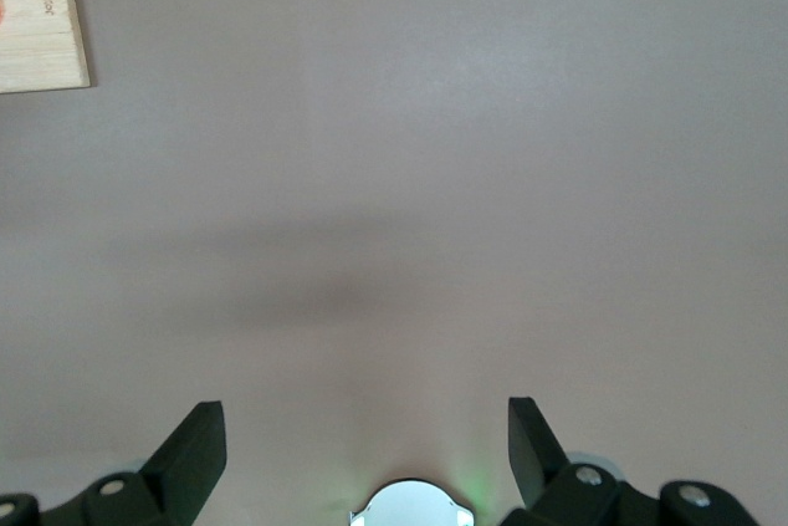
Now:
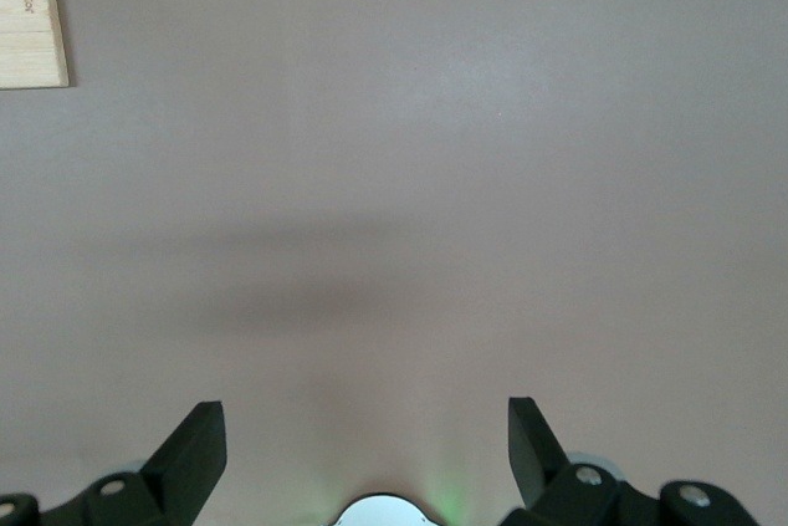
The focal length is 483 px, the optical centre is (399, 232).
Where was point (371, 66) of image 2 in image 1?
[387, 56]
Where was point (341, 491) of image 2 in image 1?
[369, 478]
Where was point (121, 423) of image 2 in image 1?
[150, 417]
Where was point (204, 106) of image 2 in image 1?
[223, 101]
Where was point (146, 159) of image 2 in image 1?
[167, 156]
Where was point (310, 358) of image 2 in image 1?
[334, 348]
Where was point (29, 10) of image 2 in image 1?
[49, 12]
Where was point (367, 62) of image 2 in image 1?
[383, 52]
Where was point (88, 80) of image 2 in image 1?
[109, 79]
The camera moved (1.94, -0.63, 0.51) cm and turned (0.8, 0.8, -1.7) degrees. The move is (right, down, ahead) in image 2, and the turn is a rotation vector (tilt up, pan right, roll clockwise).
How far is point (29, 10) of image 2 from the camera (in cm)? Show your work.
Same point in image 1: (49, 12)
Lens distortion: small
With the camera's turn undone = (49, 12) rotated by (-0.8, -0.8, 1.7) degrees = (48, 8)
Shift in x = 48 - 29 = 19 px
Pixels from centre = 48 - 399 = -351 px
Depth = (focal length * move right - pixels from centre * move ahead) / shift = (483 * 1.94 - (-351) * 0.51) / 19 = (937.02 - (-179.01)) / 19 = 1116.03 / 19 = 58.7 cm
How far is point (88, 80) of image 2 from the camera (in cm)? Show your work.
Same point in image 1: (109, 79)
Lens distortion: small
With the camera's turn undone = (109, 79) rotated by (-0.8, -0.8, 1.7) degrees = (106, 76)
Shift in x = 106 - 88 = 18 px
Pixels from centre = 106 - 399 = -293 px
Depth = (focal length * move right - pixels from centre * move ahead) / shift = (483 * 1.94 - (-293) * 0.51) / 18 = (937.02 - (-149.43)) / 18 = 1086.45 / 18 = 60.4 cm
